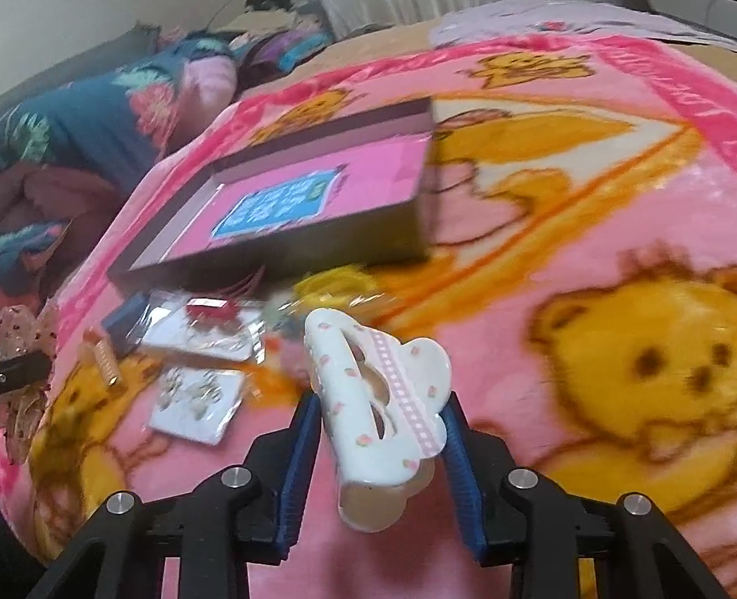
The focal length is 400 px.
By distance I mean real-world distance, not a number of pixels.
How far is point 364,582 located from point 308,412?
0.261ft

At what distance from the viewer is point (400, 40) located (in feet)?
3.455

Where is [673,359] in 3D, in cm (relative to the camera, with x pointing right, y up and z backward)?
(13.0, -2.5, -12.9)

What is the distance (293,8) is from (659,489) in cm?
297.4

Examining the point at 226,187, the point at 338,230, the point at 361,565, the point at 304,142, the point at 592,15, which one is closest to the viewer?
the point at 361,565

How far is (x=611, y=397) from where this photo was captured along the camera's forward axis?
0.131 m

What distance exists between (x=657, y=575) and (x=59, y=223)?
79.5cm

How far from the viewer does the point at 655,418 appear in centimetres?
11.8

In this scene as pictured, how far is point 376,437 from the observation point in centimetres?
9.9

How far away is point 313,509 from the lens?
0.469ft

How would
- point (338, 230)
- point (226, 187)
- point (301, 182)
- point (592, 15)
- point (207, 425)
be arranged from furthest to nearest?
point (592, 15)
point (226, 187)
point (301, 182)
point (338, 230)
point (207, 425)

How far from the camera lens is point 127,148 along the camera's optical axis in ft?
1.862

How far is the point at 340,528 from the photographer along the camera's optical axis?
135 mm

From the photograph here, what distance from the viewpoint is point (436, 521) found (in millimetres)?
126

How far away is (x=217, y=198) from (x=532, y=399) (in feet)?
1.449

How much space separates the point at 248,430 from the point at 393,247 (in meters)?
0.133

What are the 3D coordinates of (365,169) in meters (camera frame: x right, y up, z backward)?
(-0.003, 0.123, -0.359)

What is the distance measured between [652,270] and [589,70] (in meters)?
0.433

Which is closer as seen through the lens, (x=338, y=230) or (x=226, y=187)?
(x=338, y=230)

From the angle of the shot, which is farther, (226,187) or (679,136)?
(226,187)

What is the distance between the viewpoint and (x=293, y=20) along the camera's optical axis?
189.4cm

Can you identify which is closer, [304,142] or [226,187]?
[304,142]

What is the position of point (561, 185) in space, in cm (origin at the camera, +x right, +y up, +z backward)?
(13.7, 8.2, -24.9)
